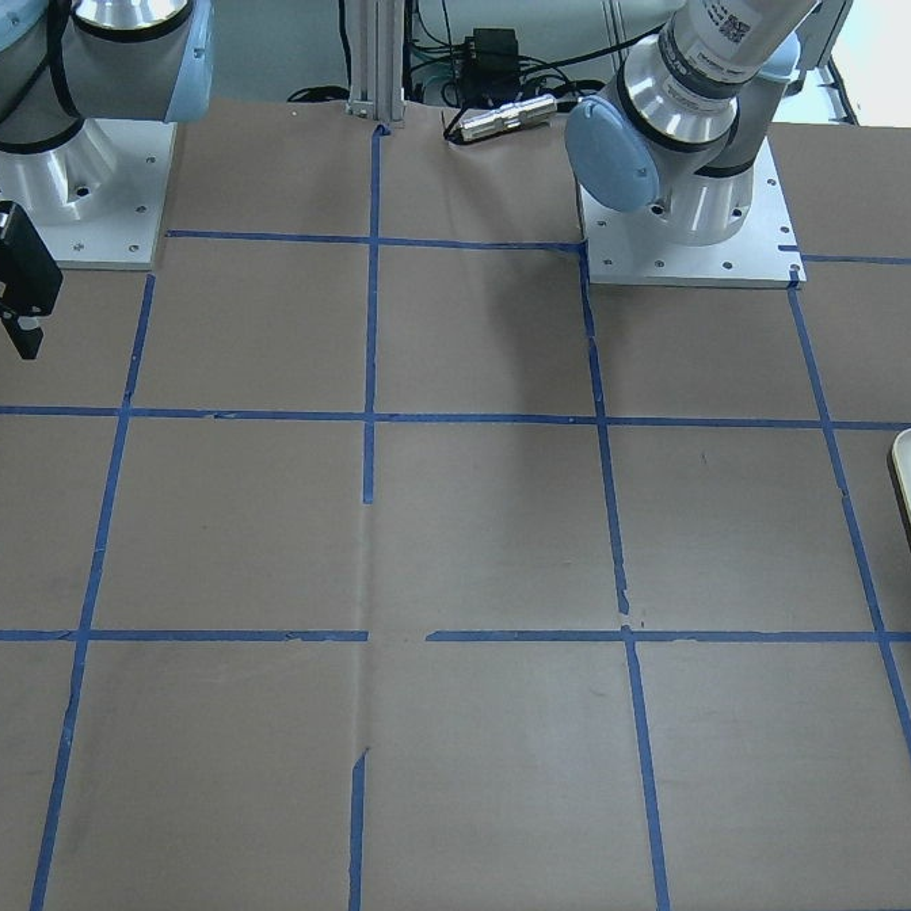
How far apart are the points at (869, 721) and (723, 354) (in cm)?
41.4
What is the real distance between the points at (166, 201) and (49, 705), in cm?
59.9
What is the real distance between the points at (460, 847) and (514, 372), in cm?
48.6
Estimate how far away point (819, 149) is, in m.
1.210
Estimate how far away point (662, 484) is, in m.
0.944
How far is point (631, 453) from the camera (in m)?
0.962
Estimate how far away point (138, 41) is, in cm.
88.5
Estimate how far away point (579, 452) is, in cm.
96.1
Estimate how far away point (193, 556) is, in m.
0.887
